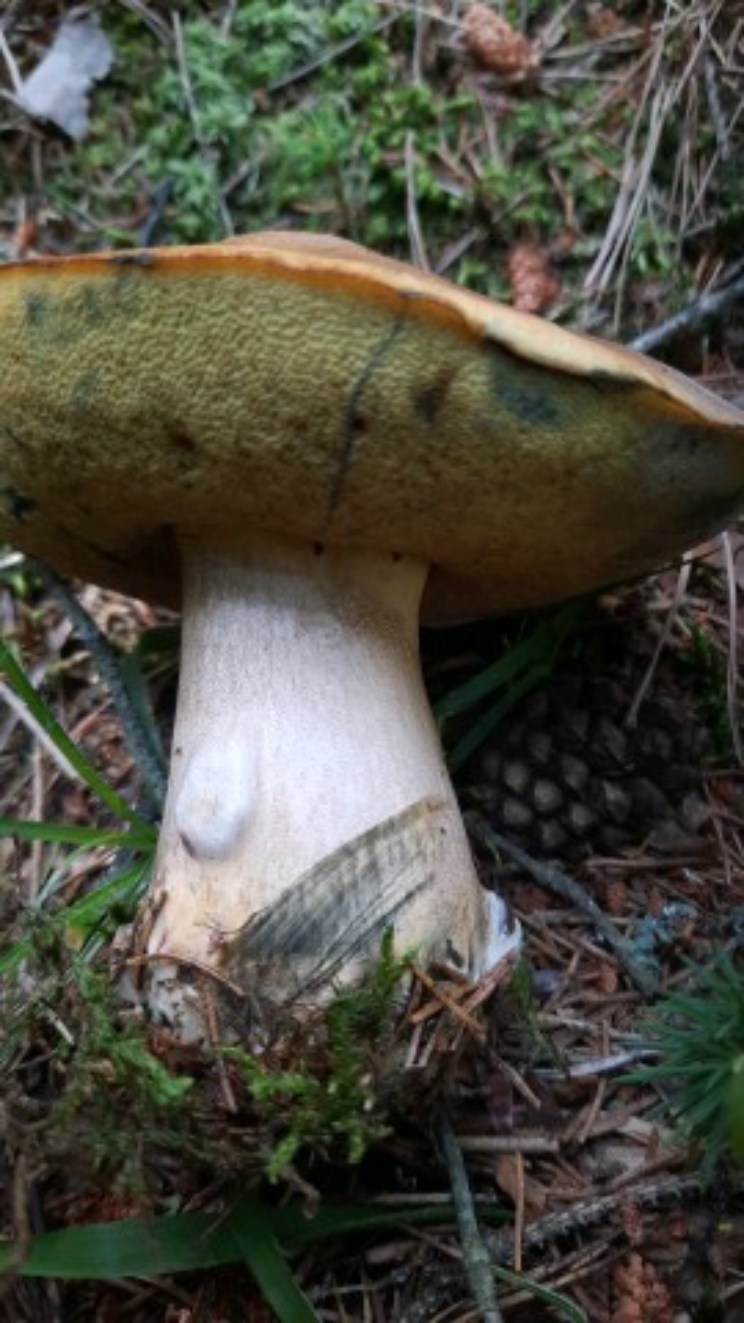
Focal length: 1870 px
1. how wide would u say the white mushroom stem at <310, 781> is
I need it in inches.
~1.8 in
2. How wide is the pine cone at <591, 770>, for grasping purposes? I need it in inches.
~1.8 in
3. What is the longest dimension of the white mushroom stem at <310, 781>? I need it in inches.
~3.1 in
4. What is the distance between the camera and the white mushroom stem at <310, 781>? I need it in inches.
~12.6 in
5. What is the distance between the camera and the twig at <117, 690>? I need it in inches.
~14.6 in
